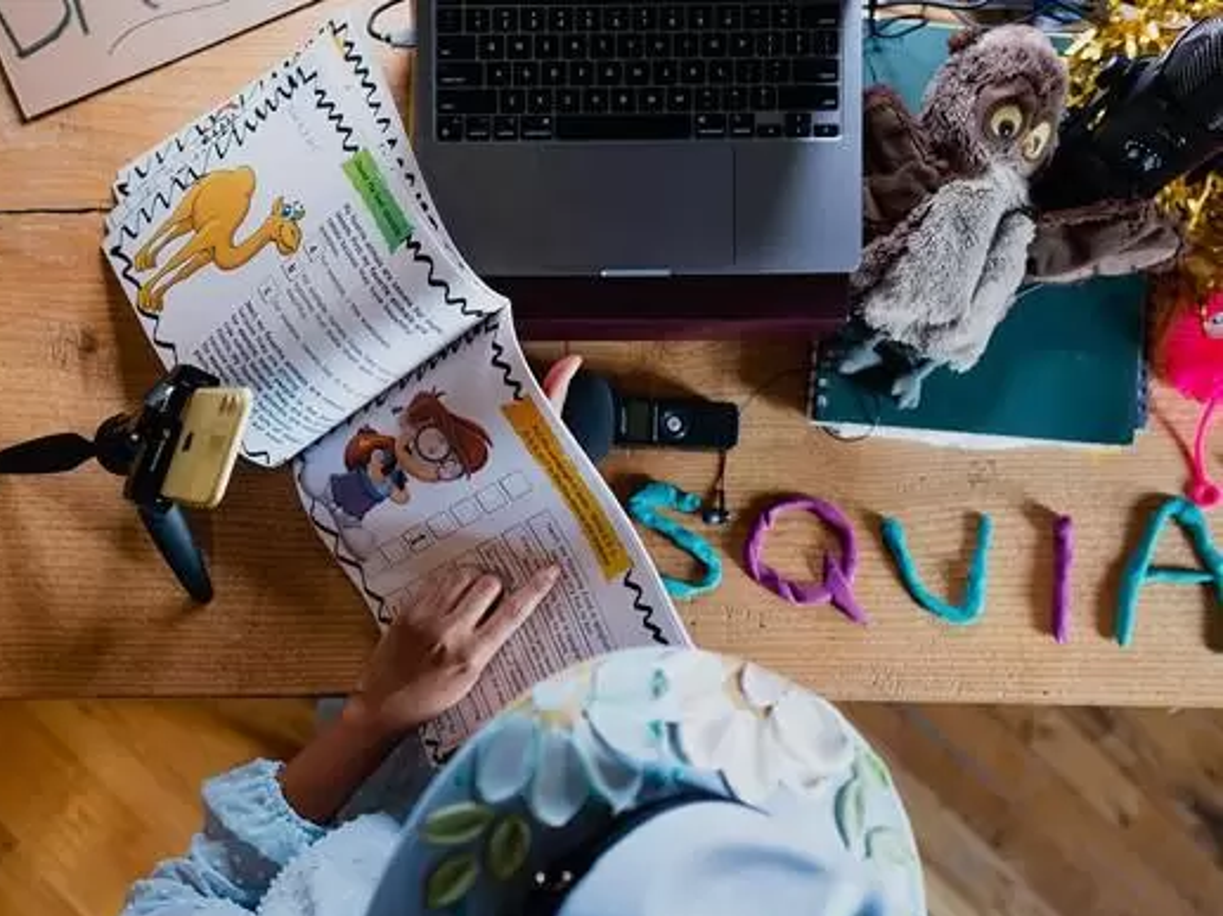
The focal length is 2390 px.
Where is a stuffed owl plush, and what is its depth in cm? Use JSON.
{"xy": [949, 207], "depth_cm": 155.7}
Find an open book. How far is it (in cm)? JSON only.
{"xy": [374, 363], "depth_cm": 161.0}
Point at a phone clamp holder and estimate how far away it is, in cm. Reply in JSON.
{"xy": [136, 465], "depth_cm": 159.1}
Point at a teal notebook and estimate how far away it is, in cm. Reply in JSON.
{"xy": [1027, 353], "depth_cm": 166.8}
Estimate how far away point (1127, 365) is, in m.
1.66
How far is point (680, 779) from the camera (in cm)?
107.7
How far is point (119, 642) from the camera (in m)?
1.69
